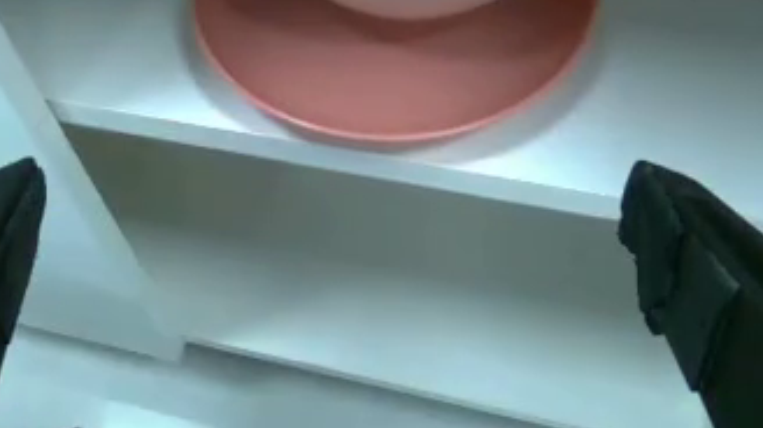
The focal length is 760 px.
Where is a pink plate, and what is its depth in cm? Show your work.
Pixel: (378, 82)
Edges: (197, 15), (582, 47)
Apparent size = sqrt((582 - 197)^2 + (47 - 15)^2) = 386 px
True size ≈ 15.5 cm
Depth = focal length * true size / apparent size = 760 * 15.5 / 386 = 30.5 cm
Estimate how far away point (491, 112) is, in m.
0.28
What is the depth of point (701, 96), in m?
0.29
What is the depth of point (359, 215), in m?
0.59
